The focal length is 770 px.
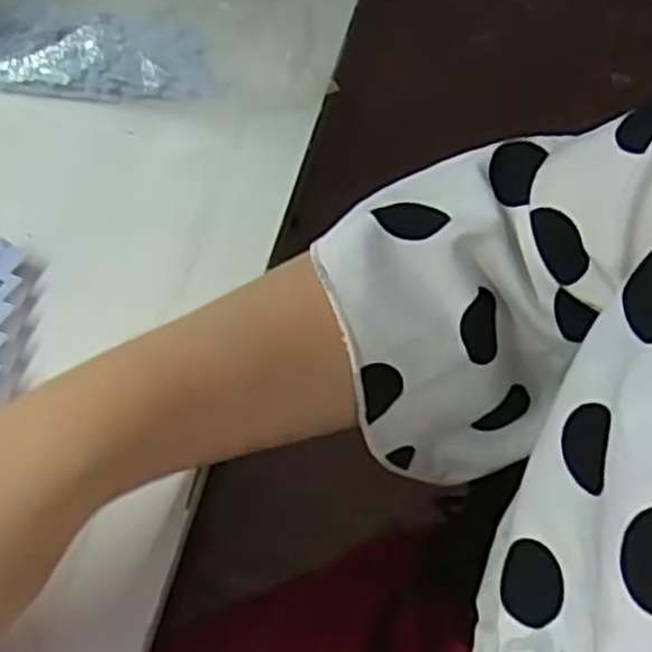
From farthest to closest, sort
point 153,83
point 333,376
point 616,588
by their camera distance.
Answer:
1. point 153,83
2. point 333,376
3. point 616,588

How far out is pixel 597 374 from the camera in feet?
0.950

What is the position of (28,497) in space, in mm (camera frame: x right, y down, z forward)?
(-80, 46, 203)

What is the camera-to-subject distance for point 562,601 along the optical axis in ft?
0.996

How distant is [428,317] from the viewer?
0.994 feet

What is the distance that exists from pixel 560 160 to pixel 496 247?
0.045 metres

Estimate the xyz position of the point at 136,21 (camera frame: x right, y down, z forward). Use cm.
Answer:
(-10.7, -17.2, 41.8)

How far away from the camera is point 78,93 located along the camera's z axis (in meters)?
0.397

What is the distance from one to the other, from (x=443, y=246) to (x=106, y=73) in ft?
0.708

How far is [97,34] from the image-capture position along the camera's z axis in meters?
0.394

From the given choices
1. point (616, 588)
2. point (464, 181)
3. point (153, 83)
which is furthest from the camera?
point (153, 83)

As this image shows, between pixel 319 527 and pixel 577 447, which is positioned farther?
pixel 319 527

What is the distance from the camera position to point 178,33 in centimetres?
41.6

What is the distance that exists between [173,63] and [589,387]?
26.8 cm

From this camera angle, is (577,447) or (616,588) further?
(577,447)

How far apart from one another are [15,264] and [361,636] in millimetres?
293

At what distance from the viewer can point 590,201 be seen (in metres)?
0.297

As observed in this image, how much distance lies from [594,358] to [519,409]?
0.284 feet

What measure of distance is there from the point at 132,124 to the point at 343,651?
320 mm

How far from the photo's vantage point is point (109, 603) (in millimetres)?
285

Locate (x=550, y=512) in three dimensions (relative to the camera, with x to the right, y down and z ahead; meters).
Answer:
(0.084, 0.070, 0.314)

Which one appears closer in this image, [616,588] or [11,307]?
[616,588]

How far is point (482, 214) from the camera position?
0.306 m
